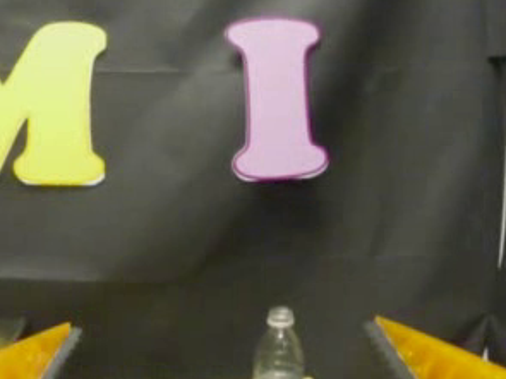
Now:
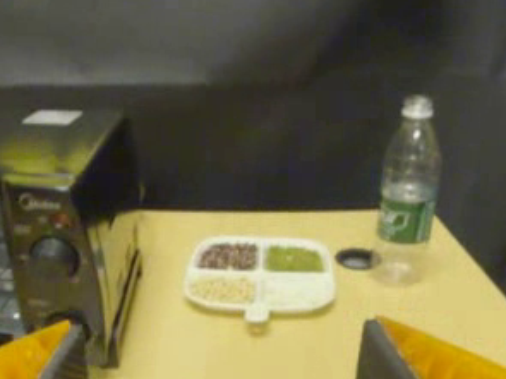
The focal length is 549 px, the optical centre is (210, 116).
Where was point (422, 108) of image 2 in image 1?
[285, 318]
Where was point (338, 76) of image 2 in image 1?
[221, 268]
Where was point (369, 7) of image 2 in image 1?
[251, 209]
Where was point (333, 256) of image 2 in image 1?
out of view
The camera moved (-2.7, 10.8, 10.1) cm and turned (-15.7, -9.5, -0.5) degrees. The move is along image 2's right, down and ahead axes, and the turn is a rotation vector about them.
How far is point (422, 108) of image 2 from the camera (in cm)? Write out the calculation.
In image 1: (285, 318)
Lens distortion: too large to triangulate
Estimated depth ≈ 53.2 cm
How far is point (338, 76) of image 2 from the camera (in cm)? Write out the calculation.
In image 1: (221, 268)
Lens distortion: too large to triangulate
Estimated depth ≈ 80.8 cm
